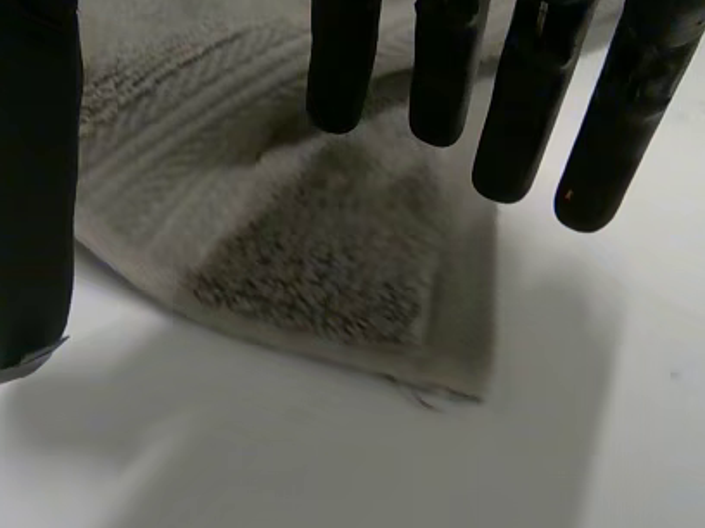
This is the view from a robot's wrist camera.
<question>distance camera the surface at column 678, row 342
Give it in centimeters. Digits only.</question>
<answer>17.6</answer>
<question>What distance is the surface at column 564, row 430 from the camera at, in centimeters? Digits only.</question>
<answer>14.4</answer>
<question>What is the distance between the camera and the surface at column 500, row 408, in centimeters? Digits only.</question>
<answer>14.6</answer>
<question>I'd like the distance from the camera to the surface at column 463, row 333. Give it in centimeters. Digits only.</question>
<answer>16.1</answer>
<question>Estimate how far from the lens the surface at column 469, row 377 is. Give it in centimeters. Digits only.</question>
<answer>15.1</answer>
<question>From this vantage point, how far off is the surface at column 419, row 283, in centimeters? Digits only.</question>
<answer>16.9</answer>
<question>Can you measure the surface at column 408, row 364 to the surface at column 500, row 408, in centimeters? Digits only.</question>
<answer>2.2</answer>
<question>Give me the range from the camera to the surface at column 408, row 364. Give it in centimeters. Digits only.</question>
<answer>15.0</answer>
